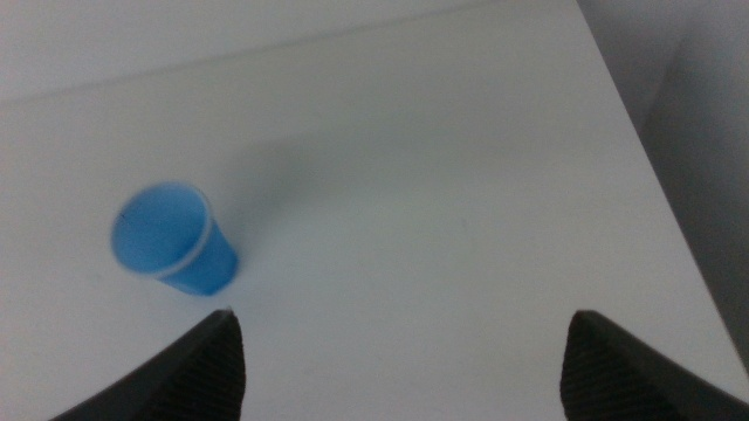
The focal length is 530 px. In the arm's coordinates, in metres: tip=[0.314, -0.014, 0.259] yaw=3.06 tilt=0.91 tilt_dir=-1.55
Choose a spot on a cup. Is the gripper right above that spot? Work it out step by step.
Cup: pixel (173, 239)
Spot straight below the gripper: below the image
Offset right in the image ~ -0.195 m
Offset up in the image ~ 0.164 m
Image right, in the arm's axes = (cos(yaw), sin(yaw)) = (cos(3.06), sin(3.06)) = (-0.997, 0.082)
Image up, in the arm's axes = (-sin(yaw), cos(yaw)) = (-0.082, -0.997)
Move = offset right * image right + offset up * image up = -0.195 * (-0.997, 0.082) + 0.164 * (-0.082, -0.997) = (0.181, -0.179) m
Goal = tip + move = (0.314, -0.014) + (0.181, -0.179) = (0.495, -0.193) m
Distance to move = sqrt(0.181**2 + (-0.179)**2) = 0.255 m
Lined up (within 0.02 m)? 0.255 >= 0.02, so no
